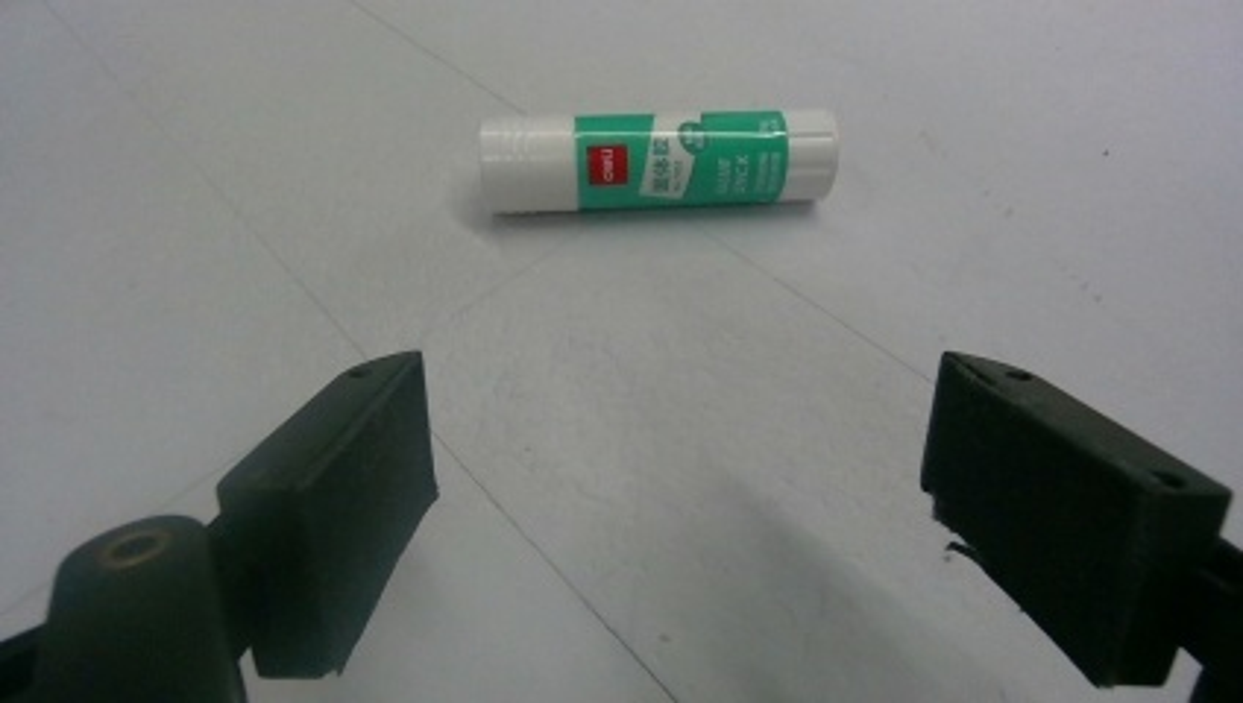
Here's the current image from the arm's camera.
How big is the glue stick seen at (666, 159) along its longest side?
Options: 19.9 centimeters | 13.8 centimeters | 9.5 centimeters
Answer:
9.5 centimeters
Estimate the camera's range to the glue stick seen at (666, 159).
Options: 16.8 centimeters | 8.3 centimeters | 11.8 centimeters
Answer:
16.8 centimeters
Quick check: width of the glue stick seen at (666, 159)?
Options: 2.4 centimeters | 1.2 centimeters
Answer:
2.4 centimeters
